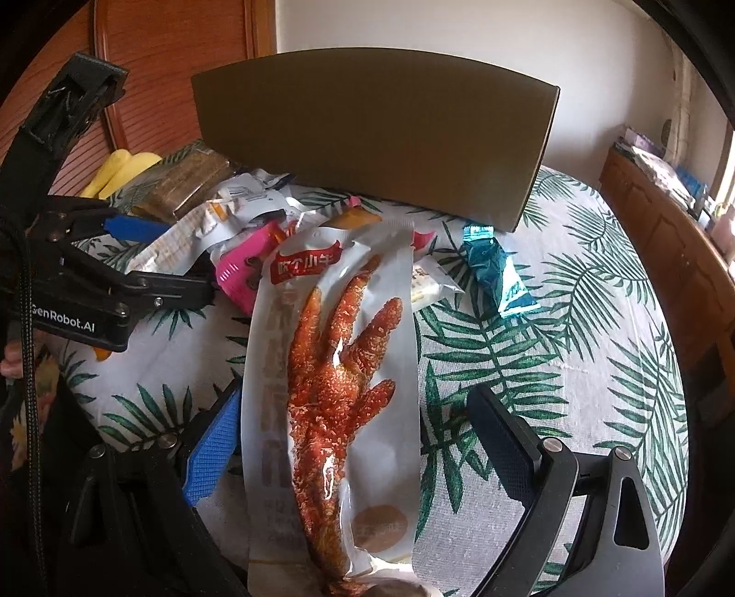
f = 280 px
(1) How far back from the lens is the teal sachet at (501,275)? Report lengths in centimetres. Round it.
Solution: About 14 centimetres.
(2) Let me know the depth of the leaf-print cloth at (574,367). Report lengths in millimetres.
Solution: It's 122 millimetres away.
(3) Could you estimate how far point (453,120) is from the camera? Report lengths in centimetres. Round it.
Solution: It's about 15 centimetres away.
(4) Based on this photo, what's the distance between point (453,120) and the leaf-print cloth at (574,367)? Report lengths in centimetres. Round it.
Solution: About 17 centimetres, straight-line.
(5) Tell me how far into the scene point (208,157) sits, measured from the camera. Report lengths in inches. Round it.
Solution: It's about 8 inches away.
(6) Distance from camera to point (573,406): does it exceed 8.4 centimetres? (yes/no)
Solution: yes
